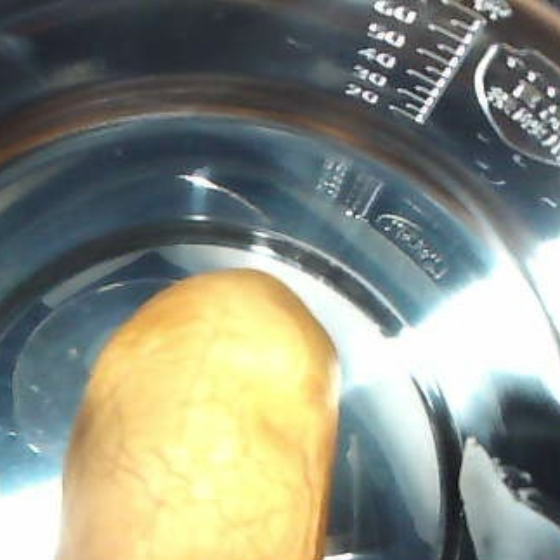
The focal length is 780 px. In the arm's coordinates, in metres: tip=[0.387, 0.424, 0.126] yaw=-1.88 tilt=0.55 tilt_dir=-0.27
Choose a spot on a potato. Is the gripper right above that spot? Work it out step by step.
Potato: at (196, 498)
Spot straight below the gripper: (200, 481)
Error right in the image ≈ 0.000 m
Error up in the image ≈ -0.003 m
Image right, in the arm's axes = (cos(yaw), sin(yaw)) = (cos(-1.88), sin(-1.88)) = (-0.304, -0.953)
Image up, in the arm's axes = (-sin(yaw), cos(yaw)) = (0.953, -0.304)
Move = error right × image right + error up × image up = 0.000 × (-0.304, -0.953) + (-0.003) × (0.953, -0.304) = (-0.003, 0.001) m
New position = tip + move = (0.387, 0.424) + (-0.003, 0.001) = (0.384, 0.425) m
Length of the move = √((-0.003)² + 0.001²) = 0.003 m
Lined up (within 0.02 m)? 0.003 < 0.02, so yes
